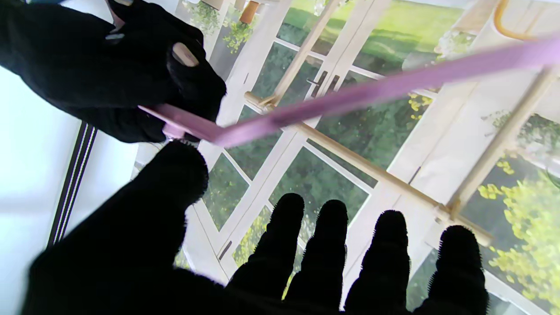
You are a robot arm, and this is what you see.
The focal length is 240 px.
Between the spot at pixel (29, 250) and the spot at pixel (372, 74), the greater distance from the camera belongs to the spot at pixel (29, 250).
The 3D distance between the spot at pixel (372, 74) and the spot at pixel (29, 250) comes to 163 cm.
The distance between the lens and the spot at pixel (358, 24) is 60 cm.
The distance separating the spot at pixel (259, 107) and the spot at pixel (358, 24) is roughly 40 cm.
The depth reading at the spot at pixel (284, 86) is 39 cm.
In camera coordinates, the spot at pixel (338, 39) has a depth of 63 cm.
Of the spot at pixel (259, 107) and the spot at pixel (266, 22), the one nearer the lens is the spot at pixel (259, 107).
